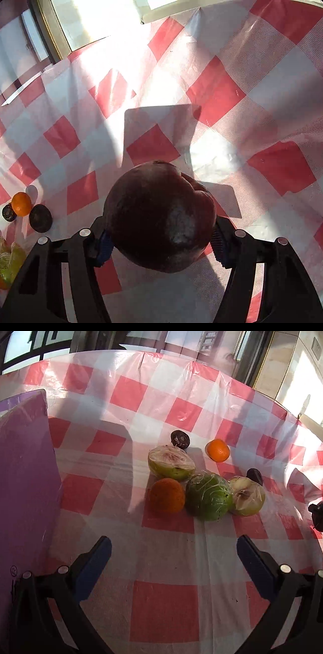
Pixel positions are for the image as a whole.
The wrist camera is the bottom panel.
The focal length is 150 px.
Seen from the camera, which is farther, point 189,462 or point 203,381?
point 203,381

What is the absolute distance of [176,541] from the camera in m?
0.147

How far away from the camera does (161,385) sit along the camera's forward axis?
0.717ft

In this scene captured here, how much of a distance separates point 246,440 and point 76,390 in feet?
1.193

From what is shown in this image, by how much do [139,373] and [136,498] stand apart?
21.0 centimetres

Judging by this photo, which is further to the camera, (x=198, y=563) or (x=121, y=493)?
(x=121, y=493)

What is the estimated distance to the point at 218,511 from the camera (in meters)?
0.155

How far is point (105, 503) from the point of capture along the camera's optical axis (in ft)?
0.531

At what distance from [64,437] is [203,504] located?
250mm

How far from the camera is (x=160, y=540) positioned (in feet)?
0.474

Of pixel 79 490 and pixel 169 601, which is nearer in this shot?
pixel 169 601

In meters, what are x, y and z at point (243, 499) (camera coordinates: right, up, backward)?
(0.100, -0.008, -0.170)

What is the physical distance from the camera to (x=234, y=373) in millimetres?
392

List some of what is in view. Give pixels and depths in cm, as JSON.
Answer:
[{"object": "green fruit", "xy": [209, 497], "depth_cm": 15.4}, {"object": "wrapped half fruit", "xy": [248, 496], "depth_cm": 17.0}]

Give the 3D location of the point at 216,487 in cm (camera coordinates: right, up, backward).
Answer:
(5.8, 0.6, -15.6)

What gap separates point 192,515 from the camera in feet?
0.569

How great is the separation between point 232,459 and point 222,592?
0.847 feet

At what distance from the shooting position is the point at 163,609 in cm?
9.8
